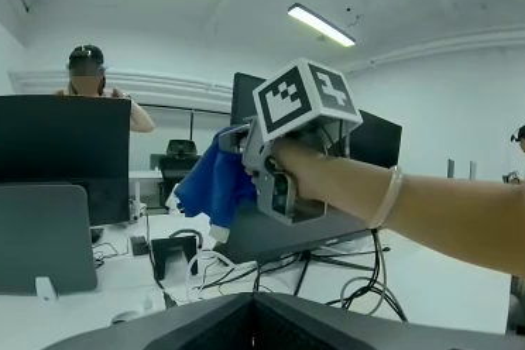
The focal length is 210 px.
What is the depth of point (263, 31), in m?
3.064
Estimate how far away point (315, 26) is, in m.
2.264
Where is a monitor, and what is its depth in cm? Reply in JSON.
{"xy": [75, 150], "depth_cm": 47.2}
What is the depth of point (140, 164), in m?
3.133
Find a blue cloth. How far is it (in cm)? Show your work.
Position in the image: (216, 185)
Edges: (198, 163), (246, 199)
Size in pixels = sqrt((246 - 198)^2 + (199 - 163)^2) = 60 px
True size: about 9.6 cm
Depth = focal length * true size / size in pixels = 210 * 9.6 / 60 = 33.6 cm
